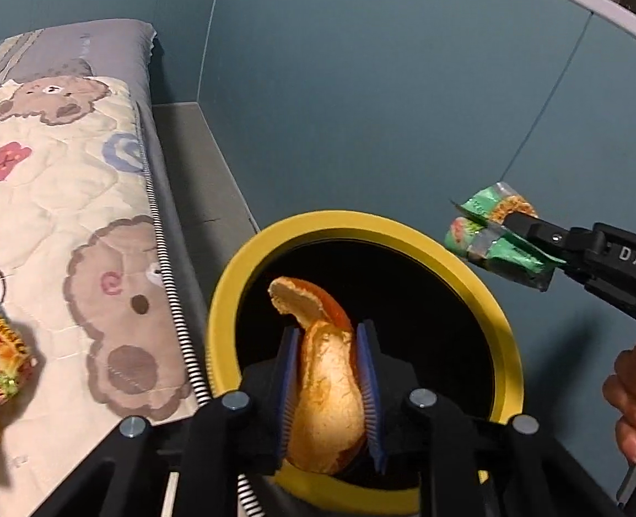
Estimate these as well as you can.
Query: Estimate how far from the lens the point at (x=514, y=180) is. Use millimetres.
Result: 347 mm
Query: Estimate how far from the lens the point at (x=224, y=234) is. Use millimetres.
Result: 1013 mm
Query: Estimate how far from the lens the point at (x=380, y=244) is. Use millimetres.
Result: 339 mm
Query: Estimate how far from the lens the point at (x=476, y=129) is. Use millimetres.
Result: 375 mm
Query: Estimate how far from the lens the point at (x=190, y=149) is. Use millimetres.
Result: 1258 mm
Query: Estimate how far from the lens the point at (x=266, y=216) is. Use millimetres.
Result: 985 mm
